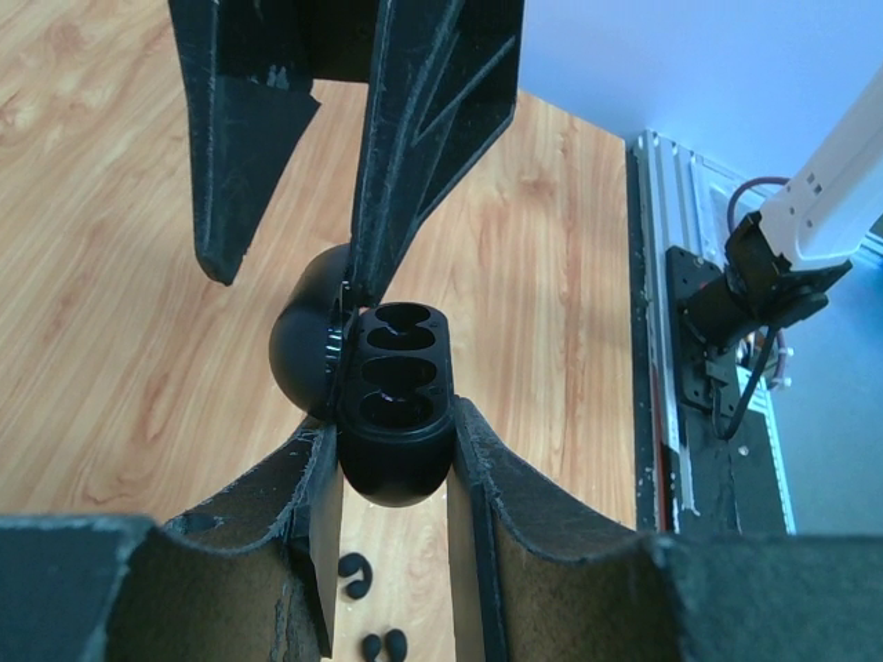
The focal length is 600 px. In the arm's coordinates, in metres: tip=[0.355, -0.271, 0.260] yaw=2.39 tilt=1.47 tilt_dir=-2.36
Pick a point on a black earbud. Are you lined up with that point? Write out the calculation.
Black earbud: at (355, 564)
Spot straight below the gripper: (398, 406)
Offset right in the image ≈ 0.051 m, ignoring height (the point only appears left of the landing spot because of the viewpoint)
Offset up in the image ≈ 0.015 m, ignoring height (the point only appears below the landing spot because of the viewpoint)
Image right, in the arm's axes = (cos(yaw), sin(yaw)) = (cos(2.39), sin(2.39)) = (-0.731, 0.683)
Image up, in the arm's axes = (-sin(yaw), cos(yaw)) = (-0.683, -0.731)
Move = offset right · image right + offset up · image up = 0.051 · (-0.731, 0.683) + 0.015 · (-0.683, -0.731) = (-0.048, 0.024) m
New position = tip + move = (0.355, -0.271) + (-0.048, 0.024) = (0.307, -0.247) m
Distance to move = √((-0.048)² + 0.024²) = 0.054 m
Lined up (within 0.02 m)? 0.054 ≥ 0.02, so no
